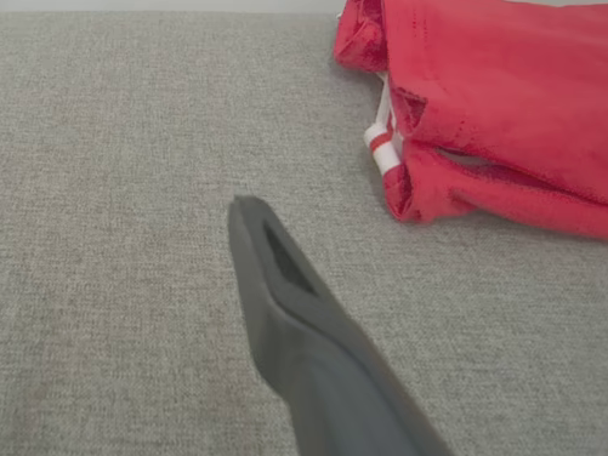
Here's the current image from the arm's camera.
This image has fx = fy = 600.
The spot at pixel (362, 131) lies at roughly 0.258 m from the camera.
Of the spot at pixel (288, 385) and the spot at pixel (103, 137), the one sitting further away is the spot at pixel (103, 137).
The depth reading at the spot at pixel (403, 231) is 0.219 m.
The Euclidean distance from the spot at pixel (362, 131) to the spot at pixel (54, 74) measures 0.140 m.
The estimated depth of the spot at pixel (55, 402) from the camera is 0.146 m.
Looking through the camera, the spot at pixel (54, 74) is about 0.254 m away.
